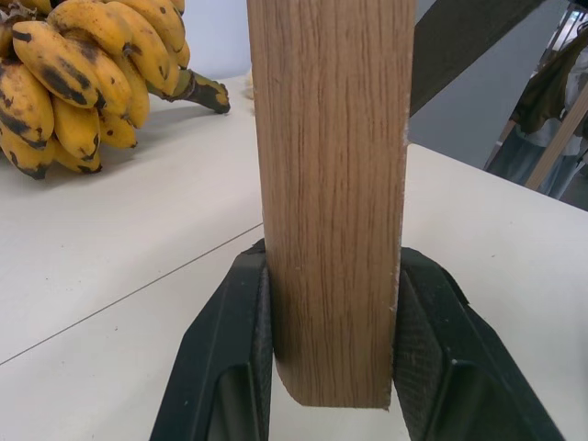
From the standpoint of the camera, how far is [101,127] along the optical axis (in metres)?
0.337

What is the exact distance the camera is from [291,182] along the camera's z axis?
76 mm

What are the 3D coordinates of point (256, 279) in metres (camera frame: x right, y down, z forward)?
(-0.007, 0.012, 0.079)

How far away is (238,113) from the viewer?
576 millimetres

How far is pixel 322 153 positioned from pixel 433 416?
54 mm

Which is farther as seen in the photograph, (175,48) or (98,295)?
(175,48)

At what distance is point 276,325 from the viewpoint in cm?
8.7

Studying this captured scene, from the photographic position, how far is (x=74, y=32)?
0.973 feet

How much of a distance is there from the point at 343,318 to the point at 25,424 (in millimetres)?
178

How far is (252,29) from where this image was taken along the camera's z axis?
0.247 ft

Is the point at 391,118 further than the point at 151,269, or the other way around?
the point at 151,269

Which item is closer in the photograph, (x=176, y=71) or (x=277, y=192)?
(x=277, y=192)

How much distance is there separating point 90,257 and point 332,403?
0.761ft

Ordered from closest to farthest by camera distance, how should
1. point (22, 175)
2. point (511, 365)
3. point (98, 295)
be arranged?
point (511, 365), point (98, 295), point (22, 175)

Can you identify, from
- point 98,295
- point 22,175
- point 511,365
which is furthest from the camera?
point 22,175

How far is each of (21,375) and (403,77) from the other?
22.5 cm

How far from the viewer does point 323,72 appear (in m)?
0.071

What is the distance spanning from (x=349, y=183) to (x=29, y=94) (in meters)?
0.301

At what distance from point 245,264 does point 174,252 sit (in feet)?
0.691

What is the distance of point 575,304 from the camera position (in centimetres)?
32.4

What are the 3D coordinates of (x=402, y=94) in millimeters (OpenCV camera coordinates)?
(22, -25, 71)

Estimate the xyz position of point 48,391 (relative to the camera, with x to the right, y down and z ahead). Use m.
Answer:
(-0.122, 0.085, 0.182)

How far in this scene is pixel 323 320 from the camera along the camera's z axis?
3.16 inches
